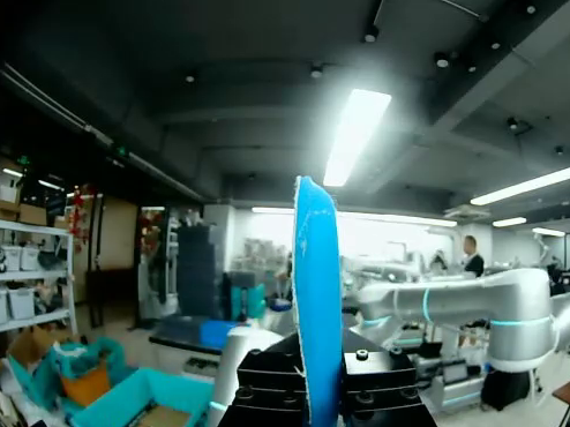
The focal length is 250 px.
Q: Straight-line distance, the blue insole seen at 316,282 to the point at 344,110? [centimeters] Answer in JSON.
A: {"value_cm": 196}
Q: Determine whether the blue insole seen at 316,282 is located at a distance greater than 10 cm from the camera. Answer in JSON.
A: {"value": false}
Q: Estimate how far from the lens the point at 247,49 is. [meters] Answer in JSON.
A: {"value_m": 1.85}
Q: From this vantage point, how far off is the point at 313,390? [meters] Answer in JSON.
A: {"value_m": 0.07}
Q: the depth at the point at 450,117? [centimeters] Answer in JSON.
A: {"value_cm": 184}
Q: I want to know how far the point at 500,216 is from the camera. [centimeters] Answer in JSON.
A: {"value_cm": 389}
